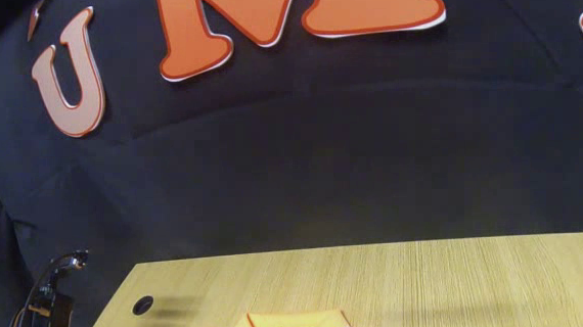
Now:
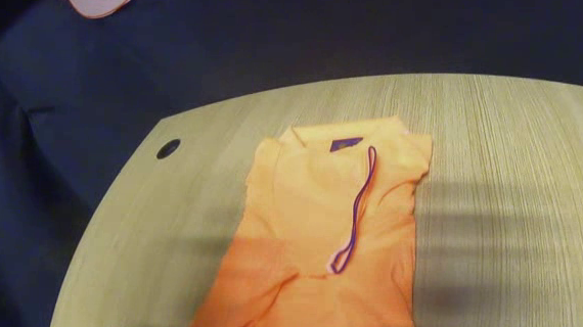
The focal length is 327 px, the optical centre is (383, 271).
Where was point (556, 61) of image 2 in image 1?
[495, 218]
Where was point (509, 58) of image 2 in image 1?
[448, 223]
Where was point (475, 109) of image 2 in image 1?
[412, 289]
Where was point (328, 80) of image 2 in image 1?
[283, 249]
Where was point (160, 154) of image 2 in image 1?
[135, 309]
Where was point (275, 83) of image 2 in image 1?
[235, 249]
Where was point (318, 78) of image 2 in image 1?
[273, 247]
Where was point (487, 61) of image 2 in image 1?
[426, 228]
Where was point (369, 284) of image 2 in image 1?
out of view
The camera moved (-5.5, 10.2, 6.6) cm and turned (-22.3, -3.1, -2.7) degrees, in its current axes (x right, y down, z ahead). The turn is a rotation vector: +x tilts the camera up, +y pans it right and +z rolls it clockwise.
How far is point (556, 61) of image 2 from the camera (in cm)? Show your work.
Match in image 1: (495, 218)
Lens distortion: too large to triangulate
Depth: about 35.5 cm
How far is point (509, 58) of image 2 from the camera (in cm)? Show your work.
Match in image 1: (448, 223)
Lens distortion: too large to triangulate
Depth: about 37.7 cm
